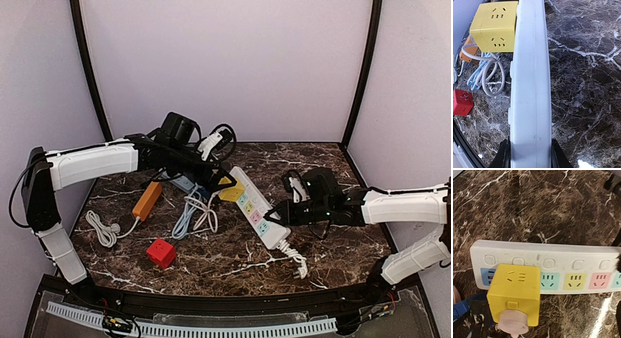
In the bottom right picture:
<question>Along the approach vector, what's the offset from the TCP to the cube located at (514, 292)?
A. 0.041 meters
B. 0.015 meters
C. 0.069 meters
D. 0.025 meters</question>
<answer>A.</answer>
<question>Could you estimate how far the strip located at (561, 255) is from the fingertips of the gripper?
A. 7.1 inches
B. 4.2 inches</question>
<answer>B.</answer>
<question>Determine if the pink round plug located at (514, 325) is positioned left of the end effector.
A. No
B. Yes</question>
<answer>B.</answer>
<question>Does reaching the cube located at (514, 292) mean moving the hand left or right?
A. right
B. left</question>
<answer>B.</answer>
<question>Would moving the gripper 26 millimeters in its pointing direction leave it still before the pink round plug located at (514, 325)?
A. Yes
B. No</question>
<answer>B.</answer>
